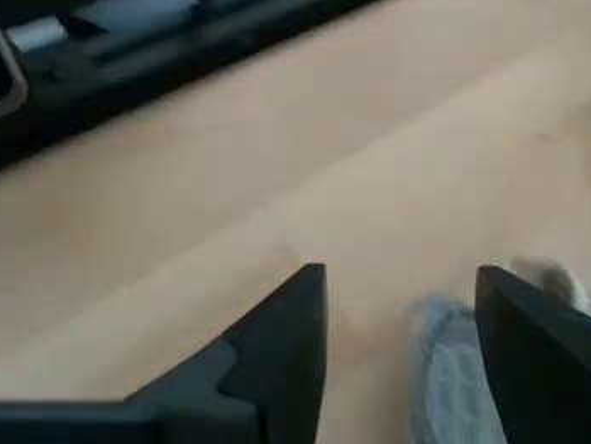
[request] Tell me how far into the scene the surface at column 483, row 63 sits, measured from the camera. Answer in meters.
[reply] around 0.179 m
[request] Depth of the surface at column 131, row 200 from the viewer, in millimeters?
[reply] around 145 mm
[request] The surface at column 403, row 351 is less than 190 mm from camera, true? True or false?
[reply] true
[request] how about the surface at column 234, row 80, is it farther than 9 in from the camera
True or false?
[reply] false
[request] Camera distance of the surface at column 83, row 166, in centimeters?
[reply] around 15.0 cm
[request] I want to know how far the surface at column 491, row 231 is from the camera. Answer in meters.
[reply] around 0.144 m
